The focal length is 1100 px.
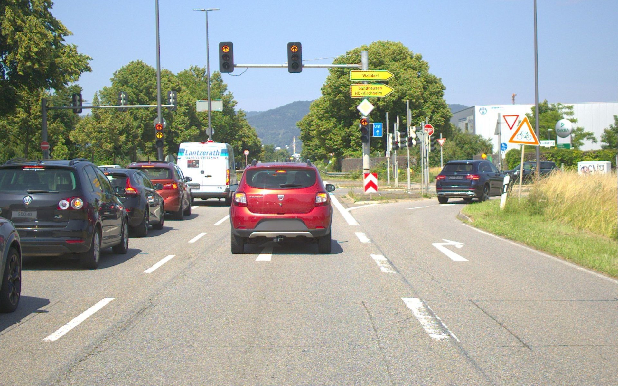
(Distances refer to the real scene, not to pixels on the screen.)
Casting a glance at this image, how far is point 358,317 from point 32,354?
3.51 meters

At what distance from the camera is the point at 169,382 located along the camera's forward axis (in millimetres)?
7802

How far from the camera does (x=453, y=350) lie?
29.4 feet

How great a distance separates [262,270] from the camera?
15.7 metres

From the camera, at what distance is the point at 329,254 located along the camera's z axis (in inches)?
721

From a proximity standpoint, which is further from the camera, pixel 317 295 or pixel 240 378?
pixel 317 295

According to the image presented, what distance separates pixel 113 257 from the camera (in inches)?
702

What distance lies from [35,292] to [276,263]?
465cm

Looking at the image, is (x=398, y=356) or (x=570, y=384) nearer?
(x=570, y=384)

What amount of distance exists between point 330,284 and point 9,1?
62.8 m

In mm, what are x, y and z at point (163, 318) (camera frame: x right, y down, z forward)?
(-1420, 1280, 10932)

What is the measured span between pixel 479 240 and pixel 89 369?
14705 mm

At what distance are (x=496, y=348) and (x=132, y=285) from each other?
610 centimetres

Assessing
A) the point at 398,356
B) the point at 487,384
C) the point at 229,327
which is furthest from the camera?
the point at 229,327

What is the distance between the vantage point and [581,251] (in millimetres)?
18014

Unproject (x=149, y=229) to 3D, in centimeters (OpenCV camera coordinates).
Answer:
(-325, 82, 2281)

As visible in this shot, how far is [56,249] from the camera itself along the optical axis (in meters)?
15.4

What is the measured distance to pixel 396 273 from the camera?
1531 cm

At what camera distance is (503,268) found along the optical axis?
1618 cm

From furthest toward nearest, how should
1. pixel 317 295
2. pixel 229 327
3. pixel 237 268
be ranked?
pixel 237 268
pixel 317 295
pixel 229 327

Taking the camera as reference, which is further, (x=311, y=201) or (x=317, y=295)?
(x=311, y=201)

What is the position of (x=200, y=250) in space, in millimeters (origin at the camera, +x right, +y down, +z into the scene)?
(-1874, 1068, 19305)

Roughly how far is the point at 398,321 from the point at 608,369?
9.25 feet
